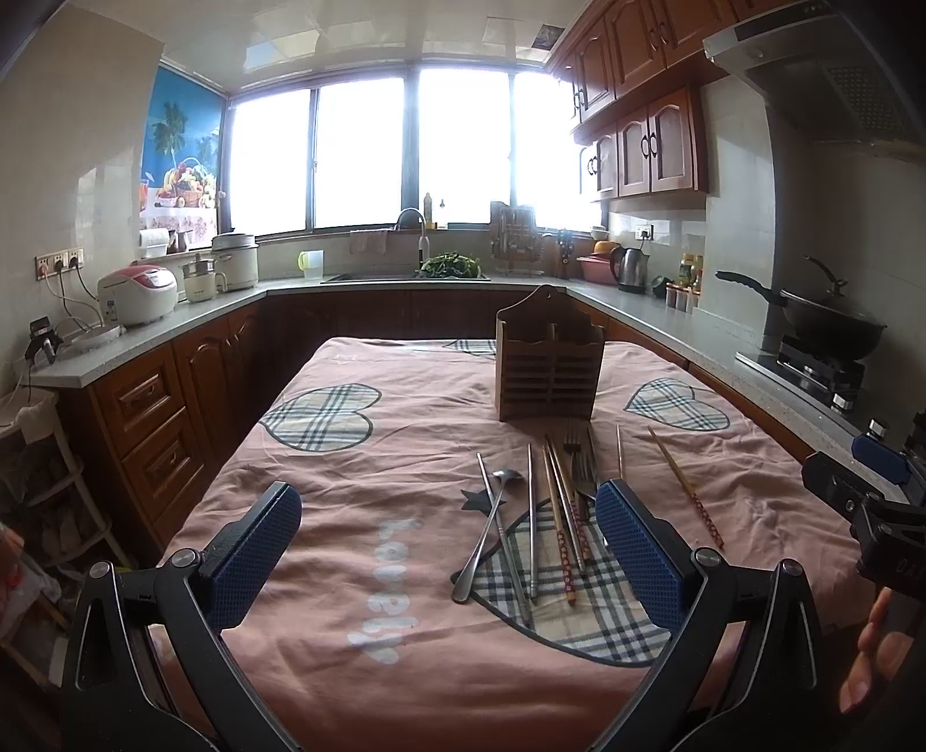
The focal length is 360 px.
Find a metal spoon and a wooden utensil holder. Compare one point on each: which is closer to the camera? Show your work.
Metal spoon: at (464, 583), depth ≈ 24.5 cm
Wooden utensil holder: at (551, 348), depth ≈ 45.6 cm
Compare the depths: 24.5 < 45.6
Closer: metal spoon
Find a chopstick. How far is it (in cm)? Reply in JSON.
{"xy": [689, 489], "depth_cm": 31.8}
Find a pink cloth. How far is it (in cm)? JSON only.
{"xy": [384, 536], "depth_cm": 29.0}
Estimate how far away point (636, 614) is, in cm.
19.9
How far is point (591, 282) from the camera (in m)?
1.805
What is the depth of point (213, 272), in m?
1.359
